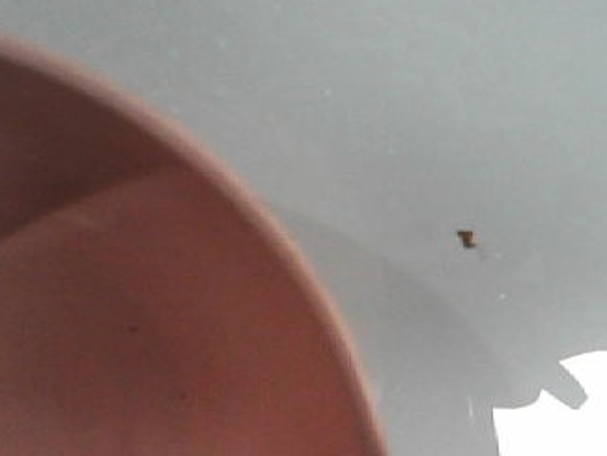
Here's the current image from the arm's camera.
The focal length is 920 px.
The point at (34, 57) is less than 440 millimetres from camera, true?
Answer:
yes
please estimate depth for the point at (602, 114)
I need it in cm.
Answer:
17.4 centimetres
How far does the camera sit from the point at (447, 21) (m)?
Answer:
0.175 metres
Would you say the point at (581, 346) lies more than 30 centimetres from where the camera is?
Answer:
no
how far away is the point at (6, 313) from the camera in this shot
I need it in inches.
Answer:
7.0 inches
